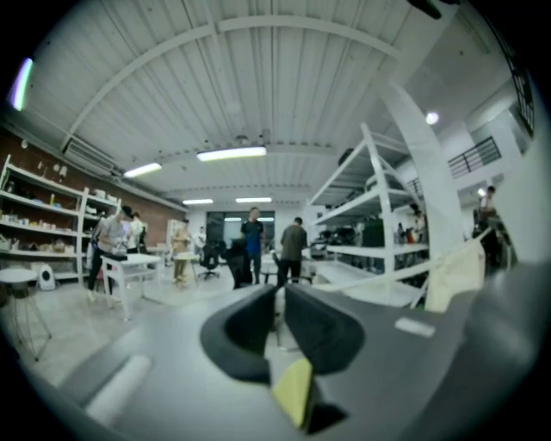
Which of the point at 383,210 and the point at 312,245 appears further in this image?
the point at 312,245

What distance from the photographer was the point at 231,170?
10.513 feet

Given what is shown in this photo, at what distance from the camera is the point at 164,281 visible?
2.54 m

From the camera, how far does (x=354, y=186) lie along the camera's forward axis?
1.69 meters

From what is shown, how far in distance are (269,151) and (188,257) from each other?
272.5cm

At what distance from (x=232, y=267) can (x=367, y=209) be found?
5.750ft

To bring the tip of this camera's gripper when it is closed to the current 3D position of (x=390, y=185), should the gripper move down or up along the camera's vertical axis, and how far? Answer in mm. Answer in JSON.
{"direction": "up", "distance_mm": 341}

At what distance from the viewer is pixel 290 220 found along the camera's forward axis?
4.77m

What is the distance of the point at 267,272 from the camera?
6.012ft

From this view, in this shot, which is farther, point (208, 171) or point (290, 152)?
point (208, 171)

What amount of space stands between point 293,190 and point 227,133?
2.74m

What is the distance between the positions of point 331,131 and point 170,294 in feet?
14.07

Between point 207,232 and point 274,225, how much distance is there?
8.325 feet

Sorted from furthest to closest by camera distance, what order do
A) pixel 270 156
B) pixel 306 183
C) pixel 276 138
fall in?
pixel 306 183 > pixel 270 156 > pixel 276 138

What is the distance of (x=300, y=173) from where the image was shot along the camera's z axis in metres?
3.39

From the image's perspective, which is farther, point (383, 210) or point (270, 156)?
point (270, 156)

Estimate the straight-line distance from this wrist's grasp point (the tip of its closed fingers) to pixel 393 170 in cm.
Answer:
111.4

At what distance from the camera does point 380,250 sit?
2.313 ft

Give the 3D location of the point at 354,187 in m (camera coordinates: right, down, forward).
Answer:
(1.152, -0.501, 1.723)

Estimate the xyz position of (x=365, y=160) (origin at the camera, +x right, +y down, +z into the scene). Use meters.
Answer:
(0.880, -0.600, 1.068)

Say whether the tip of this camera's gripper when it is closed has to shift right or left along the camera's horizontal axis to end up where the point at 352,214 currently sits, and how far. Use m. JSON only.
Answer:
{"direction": "right", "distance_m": 0.986}

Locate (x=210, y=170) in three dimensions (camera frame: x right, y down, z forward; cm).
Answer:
(-175.0, -135.0, 308.1)

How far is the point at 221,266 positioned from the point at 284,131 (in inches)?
204.51

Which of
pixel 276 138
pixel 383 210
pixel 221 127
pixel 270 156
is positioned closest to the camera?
pixel 383 210

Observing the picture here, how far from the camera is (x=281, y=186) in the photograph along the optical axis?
4.24 meters

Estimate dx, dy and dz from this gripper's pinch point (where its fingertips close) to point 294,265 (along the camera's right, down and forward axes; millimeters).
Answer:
(262, 643, 1831)

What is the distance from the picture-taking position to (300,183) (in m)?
3.99
